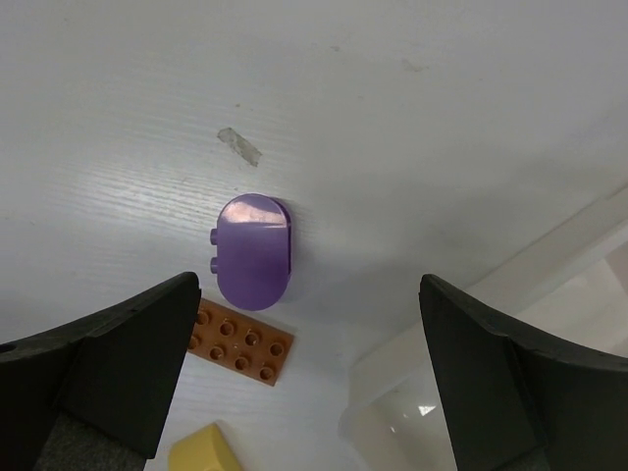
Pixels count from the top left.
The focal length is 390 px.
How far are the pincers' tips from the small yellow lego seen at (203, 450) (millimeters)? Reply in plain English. Right now, the small yellow lego seen at (203, 450) is 152 mm from the gripper tips.
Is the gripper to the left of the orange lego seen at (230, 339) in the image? no
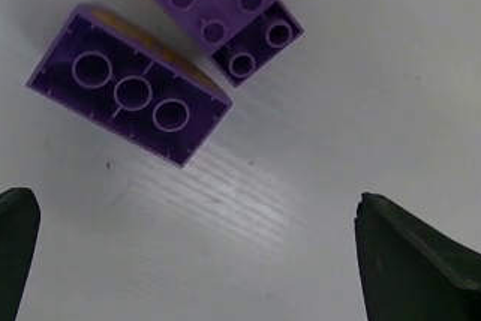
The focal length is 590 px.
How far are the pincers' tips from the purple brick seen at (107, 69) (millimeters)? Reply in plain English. Right now, the purple brick seen at (107, 69) is 68 mm from the gripper tips.
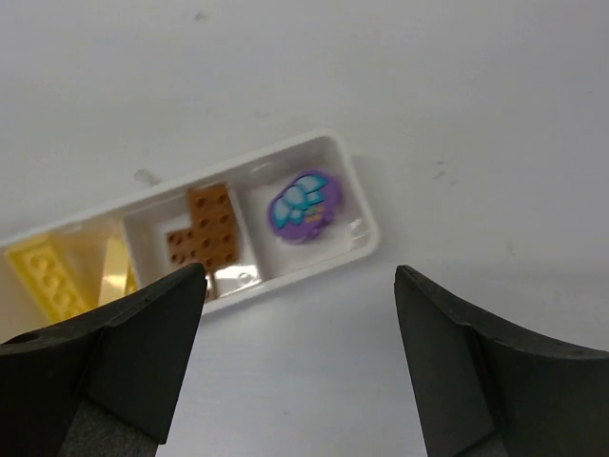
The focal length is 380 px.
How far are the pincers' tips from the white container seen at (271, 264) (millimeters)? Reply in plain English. Right now, the white container is 170 mm from the gripper tips.
